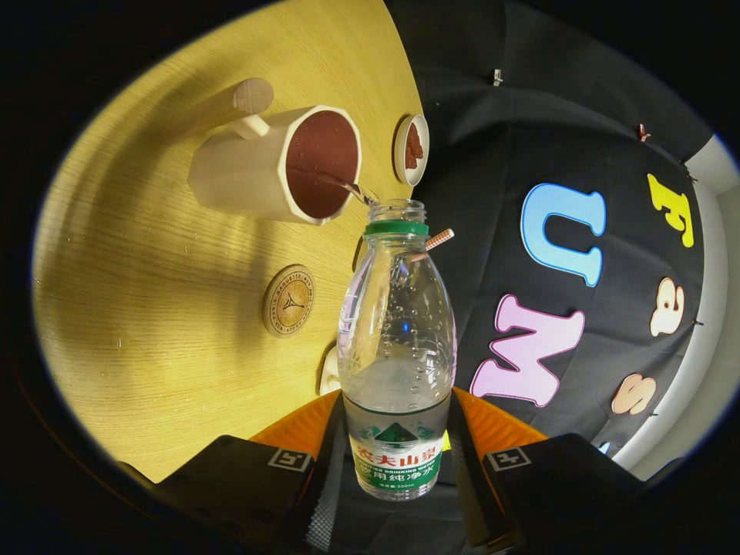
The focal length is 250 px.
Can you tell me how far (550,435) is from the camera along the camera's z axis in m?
0.50

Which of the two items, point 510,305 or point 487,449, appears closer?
point 487,449

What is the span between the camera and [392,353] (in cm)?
10.0

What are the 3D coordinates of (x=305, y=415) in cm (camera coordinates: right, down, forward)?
(-3.5, 7.8, 10.6)

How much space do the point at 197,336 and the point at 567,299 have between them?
76.8 cm

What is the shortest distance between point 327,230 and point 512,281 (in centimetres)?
50.2

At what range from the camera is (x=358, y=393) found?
0.340 feet

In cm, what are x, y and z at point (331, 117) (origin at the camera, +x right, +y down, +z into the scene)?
(-2.5, -10.3, 11.4)

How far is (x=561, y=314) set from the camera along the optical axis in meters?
0.53

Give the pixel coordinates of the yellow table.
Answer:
(155, 347)

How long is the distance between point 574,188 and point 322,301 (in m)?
0.78

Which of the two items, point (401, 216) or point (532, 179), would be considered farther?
point (532, 179)

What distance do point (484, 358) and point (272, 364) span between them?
55.0cm

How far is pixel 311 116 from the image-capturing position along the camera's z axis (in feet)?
0.33

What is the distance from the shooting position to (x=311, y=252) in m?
0.31

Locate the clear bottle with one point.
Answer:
(396, 339)

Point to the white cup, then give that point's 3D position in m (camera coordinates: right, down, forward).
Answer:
[270, 166], at (-0.046, -0.057, 0.097)

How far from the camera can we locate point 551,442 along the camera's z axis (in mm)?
54

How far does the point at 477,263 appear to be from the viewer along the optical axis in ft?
2.03

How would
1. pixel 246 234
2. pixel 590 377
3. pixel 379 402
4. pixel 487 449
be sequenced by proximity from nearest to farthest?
pixel 487 449 → pixel 379 402 → pixel 246 234 → pixel 590 377
